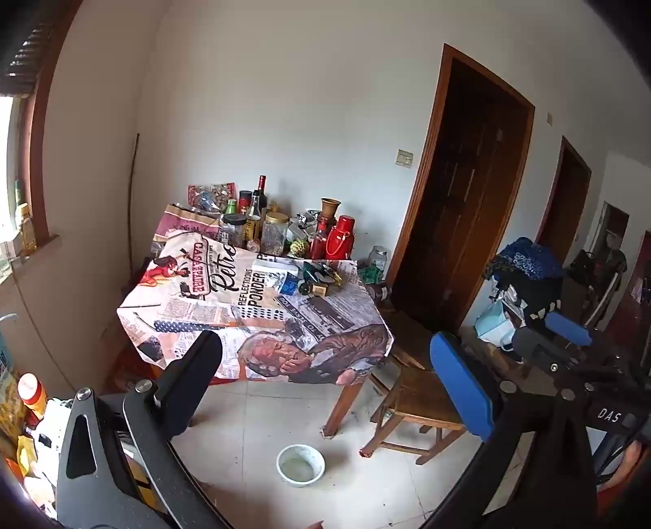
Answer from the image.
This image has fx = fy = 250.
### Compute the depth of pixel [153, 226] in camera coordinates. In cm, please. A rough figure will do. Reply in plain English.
Along the camera's viewing axis, pixel [153, 226] is 112 cm out.

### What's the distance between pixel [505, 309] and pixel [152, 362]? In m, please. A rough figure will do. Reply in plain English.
Between pixel [505, 309] and pixel [152, 362], the distance is 1.78 m.

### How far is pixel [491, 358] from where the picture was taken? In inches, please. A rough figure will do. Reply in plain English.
Pixel [491, 358] has a depth from the camera of 52 in.

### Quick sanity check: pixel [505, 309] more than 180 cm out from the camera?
no

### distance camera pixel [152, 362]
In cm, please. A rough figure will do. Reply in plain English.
Pixel [152, 362] is at a depth of 59 cm.

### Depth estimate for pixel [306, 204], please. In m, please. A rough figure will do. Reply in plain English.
The distance between the lens and pixel [306, 204] is 1.24 m.

